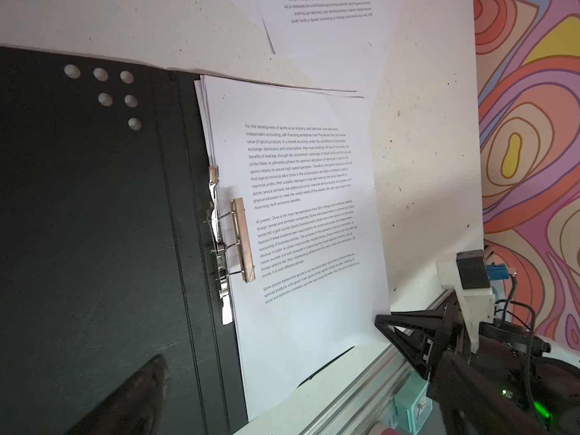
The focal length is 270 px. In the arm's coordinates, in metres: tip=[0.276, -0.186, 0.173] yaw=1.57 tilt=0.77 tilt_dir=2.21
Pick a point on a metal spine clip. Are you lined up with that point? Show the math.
Metal spine clip: pixel (238, 206)
Where the gripper would land if lowered vertically: (175, 281)
Gap right in the picture ≈ 0.046 m
Gap up in the picture ≈ 0.056 m
Picture right, in the arm's axes = (cos(yaw), sin(yaw)) = (cos(1.57), sin(1.57)) = (0.001, 1.000)
Picture up, in the arm's axes = (-sin(yaw), cos(yaw)) = (-1.000, 0.001)
Move = gap right * picture right + gap up * picture up = 0.046 * (0.001, 1.000) + 0.056 * (-1.000, 0.001) = (-0.056, 0.046) m
Goal = tip + move = (0.276, -0.186) + (-0.056, 0.046) = (0.220, -0.140) m
Length of the move = sqrt((-0.056)^2 + 0.046^2) = 0.072 m
Lined up (within 0.02 m)? 0.072 >= 0.02, so no
